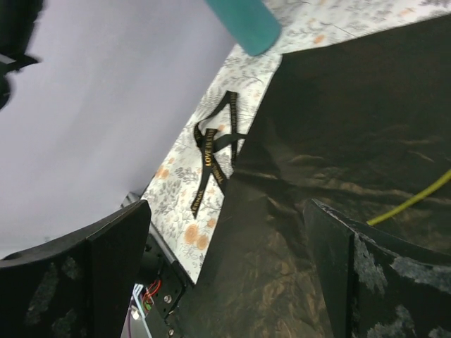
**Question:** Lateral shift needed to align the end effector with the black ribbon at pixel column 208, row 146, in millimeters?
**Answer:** 38 left

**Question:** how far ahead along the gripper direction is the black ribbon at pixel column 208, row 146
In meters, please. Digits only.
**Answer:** 0.337

